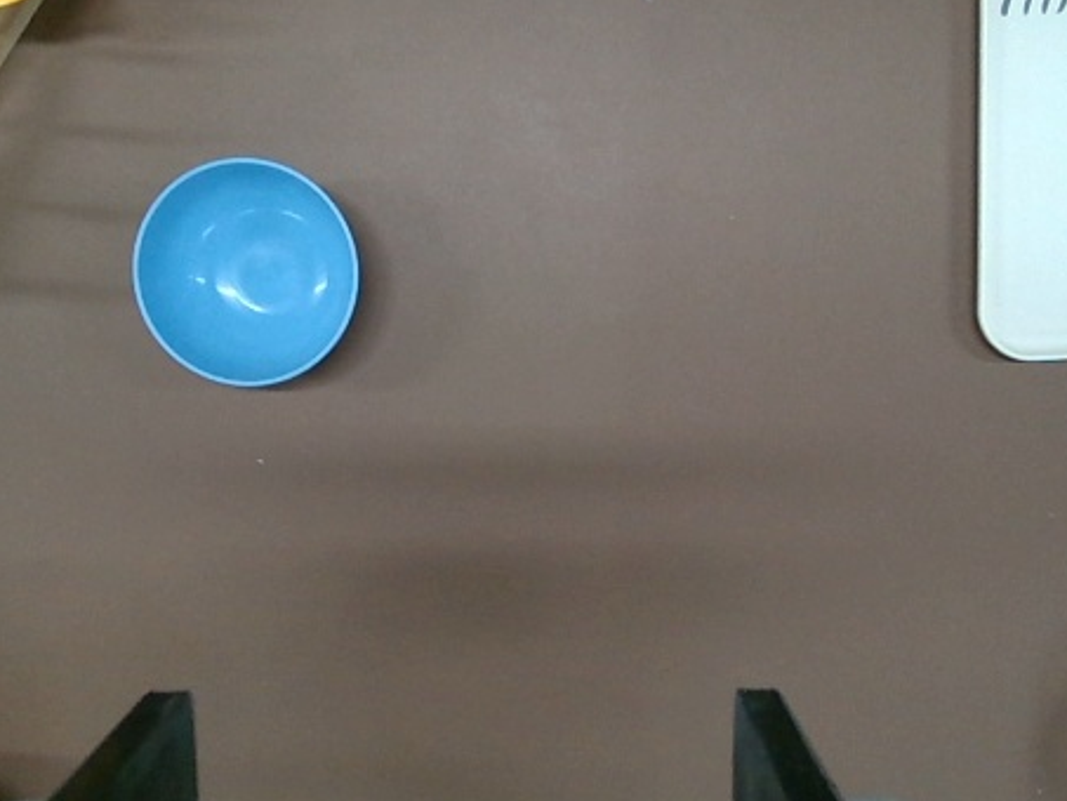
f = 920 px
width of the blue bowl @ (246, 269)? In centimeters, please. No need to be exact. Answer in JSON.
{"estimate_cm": 14}

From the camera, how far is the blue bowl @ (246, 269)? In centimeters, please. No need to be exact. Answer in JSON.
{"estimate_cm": 58}

